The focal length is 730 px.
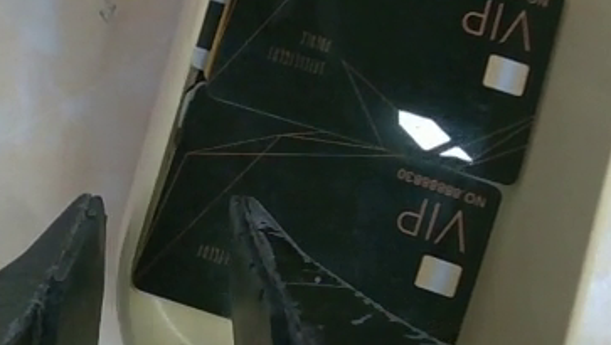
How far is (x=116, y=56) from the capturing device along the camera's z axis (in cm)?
18.7

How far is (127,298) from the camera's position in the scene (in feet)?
0.57

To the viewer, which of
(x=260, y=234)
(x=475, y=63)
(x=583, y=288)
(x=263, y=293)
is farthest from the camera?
(x=475, y=63)

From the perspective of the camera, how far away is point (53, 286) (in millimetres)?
94

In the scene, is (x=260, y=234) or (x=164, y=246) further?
(x=164, y=246)

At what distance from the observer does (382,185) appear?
0.19 m

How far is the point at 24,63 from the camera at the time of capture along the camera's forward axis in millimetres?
180

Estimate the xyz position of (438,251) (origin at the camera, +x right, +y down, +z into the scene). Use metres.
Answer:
(0.033, 0.020, 0.198)

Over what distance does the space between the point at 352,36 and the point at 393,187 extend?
4.0cm

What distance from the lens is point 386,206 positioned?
19.3 cm

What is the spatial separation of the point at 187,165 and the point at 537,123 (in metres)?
0.09

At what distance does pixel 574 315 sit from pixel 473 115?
0.05m

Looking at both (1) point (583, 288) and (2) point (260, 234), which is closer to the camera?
(2) point (260, 234)

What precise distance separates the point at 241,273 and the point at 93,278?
2.5cm

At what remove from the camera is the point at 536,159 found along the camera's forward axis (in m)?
0.20

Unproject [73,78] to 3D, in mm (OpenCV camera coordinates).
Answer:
(-61, -25, 184)

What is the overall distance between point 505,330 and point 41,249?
0.12 meters

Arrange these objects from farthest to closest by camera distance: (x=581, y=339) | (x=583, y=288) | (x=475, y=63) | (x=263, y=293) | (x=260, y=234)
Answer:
(x=581, y=339)
(x=475, y=63)
(x=583, y=288)
(x=260, y=234)
(x=263, y=293)

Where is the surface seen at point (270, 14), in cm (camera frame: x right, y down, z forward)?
(-0.9, -4.0, 18.3)

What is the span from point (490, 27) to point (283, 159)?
6.4cm

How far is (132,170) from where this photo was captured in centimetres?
18.9

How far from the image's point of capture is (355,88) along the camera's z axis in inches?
7.46

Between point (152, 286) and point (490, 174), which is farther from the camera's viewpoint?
point (490, 174)
